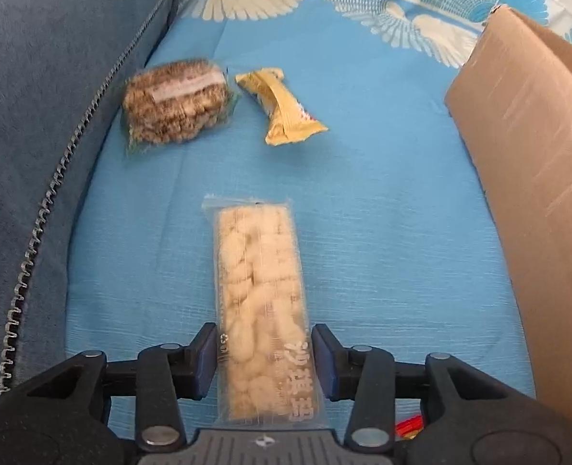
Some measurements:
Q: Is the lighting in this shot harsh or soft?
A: Soft and fairly even
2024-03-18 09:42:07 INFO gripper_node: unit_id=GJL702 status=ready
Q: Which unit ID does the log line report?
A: GJL702
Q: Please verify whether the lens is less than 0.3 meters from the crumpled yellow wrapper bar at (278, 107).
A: yes
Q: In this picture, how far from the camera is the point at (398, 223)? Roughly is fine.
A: about 0.23 meters
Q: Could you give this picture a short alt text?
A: A black gripper reaches around a clear-wrapped snack bar on blue fabric, with other packaged items nearby.
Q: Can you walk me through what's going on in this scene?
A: A black two-fingered gripper is positioned around a clear package of pale, rounded pieces lying on a blue surface. Behind it are a clear-wrapped brown, chunky item and a small yellow wrapper. A brown cardboard box stands on the right, and grey-blue fabric with a zipper runs along the left.
